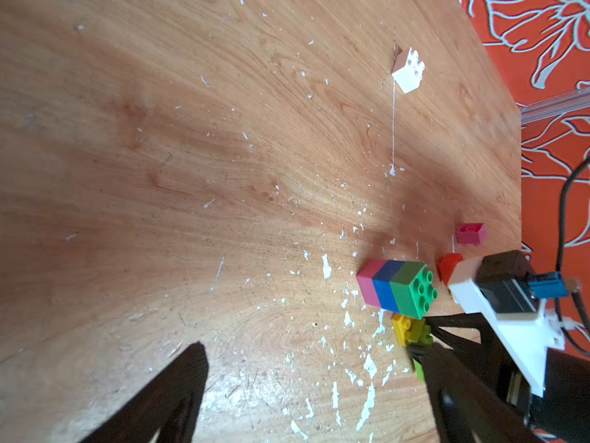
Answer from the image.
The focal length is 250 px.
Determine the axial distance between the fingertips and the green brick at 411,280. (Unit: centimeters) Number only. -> 9.4
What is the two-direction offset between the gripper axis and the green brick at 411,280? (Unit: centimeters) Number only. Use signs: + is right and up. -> (7.9, -4.7)
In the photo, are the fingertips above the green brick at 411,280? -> No
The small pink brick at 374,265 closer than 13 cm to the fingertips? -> No
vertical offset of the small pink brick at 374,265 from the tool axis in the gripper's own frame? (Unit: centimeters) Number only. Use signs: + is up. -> -6.4
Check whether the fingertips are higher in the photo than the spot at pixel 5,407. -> Yes
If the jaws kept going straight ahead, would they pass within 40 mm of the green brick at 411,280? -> No
